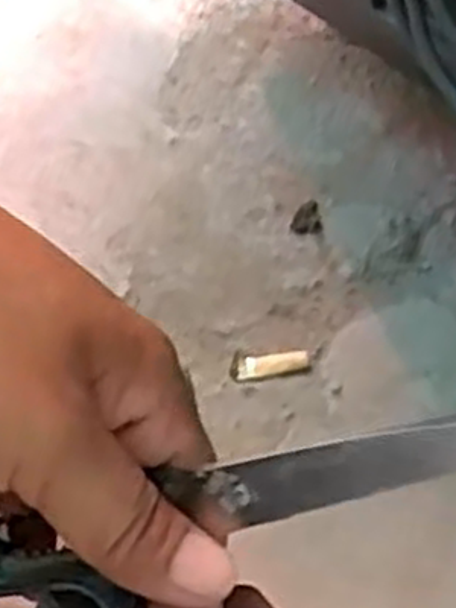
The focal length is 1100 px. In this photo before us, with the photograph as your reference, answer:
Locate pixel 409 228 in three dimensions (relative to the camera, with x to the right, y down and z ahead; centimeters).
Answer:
(10.0, -4.2, 59.9)

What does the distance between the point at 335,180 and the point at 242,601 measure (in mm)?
369

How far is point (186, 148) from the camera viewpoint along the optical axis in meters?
0.635

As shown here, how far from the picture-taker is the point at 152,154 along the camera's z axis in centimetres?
63.2

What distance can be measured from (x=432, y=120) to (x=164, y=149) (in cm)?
15.7

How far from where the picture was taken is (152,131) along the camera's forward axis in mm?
641

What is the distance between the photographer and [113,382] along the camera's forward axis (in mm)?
250

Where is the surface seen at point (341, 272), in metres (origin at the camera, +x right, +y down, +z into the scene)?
(0.061, -0.017, 0.588)

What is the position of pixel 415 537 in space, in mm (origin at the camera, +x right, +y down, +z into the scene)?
(87, 107, 510)

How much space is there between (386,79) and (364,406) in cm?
20.9

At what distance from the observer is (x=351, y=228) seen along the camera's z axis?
599 mm

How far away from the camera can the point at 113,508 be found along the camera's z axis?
0.798 feet

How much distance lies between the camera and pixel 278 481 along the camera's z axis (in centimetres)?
25.6

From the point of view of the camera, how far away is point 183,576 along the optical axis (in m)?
0.253

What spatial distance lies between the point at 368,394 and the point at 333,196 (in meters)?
0.122

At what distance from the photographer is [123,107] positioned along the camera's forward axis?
0.653m
